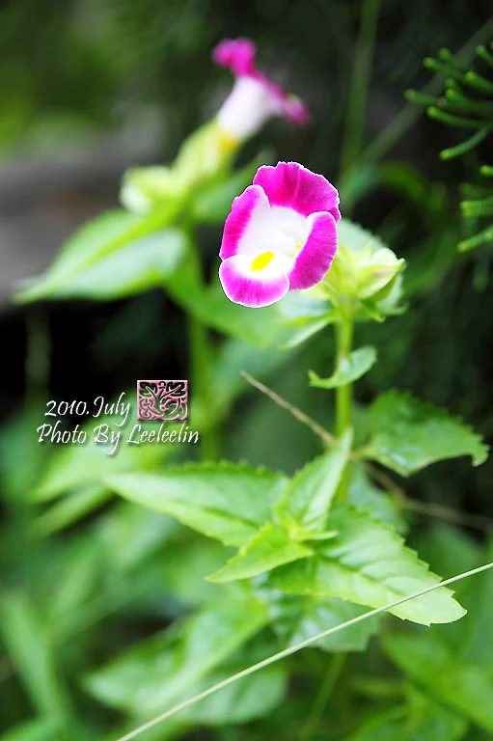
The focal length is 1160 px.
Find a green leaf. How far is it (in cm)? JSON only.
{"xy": [369, 570], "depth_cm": 24.0}
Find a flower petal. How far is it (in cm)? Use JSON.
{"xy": [297, 188], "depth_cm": 23.0}
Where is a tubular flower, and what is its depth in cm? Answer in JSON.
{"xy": [279, 235], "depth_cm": 23.7}
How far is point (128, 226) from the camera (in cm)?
34.9
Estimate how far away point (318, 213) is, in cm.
22.5
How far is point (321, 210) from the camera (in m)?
0.227
